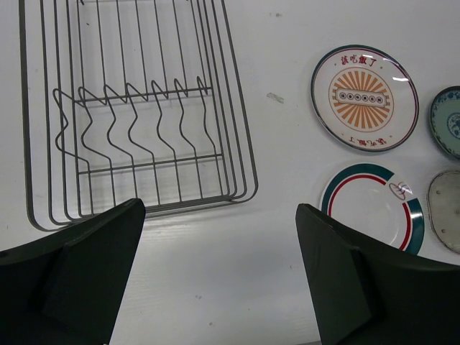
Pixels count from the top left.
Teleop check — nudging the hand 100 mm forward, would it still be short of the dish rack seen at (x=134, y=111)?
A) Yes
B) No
A
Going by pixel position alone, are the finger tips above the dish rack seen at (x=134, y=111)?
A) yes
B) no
B
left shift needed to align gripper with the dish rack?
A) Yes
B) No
A
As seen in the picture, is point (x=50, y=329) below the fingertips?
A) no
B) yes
B
